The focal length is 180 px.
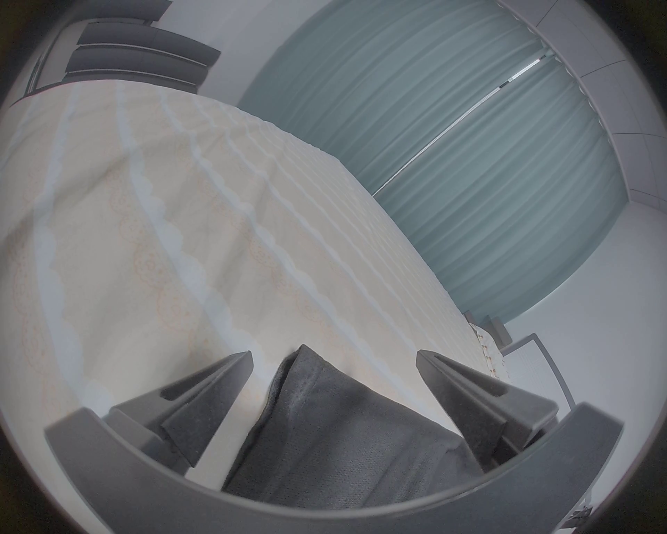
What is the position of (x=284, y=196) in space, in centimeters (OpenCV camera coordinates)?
(-6.4, -9.4, 22.8)

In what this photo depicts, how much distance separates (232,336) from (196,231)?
3.00 inches

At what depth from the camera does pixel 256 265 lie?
0.130m

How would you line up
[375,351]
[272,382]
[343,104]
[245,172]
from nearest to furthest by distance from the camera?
[272,382] < [375,351] < [245,172] < [343,104]

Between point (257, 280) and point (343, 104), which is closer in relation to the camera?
point (257, 280)

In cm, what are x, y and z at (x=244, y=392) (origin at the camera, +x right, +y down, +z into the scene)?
(-4.5, 6.4, 7.5)

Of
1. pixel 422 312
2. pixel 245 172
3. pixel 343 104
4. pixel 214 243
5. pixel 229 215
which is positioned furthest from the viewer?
pixel 343 104

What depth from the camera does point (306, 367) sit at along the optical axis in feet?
0.330

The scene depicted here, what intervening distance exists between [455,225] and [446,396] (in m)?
1.405

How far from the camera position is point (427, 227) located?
119.8cm

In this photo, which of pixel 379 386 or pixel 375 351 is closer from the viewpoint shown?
pixel 379 386

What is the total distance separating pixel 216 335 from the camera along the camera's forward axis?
0.083 meters

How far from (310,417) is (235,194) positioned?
0.190 metres

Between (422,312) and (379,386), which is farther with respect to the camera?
(422,312)

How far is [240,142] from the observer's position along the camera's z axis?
23.4 cm

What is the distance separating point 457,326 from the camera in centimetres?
64.0

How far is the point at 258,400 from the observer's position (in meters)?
0.076

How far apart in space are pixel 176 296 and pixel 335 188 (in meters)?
0.441

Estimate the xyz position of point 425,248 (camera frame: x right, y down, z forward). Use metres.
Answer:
(0.694, -0.138, 1.261)

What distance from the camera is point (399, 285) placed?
349 millimetres

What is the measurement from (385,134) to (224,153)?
1.261m

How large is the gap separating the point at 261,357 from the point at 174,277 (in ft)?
0.221

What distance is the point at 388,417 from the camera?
0.353 ft
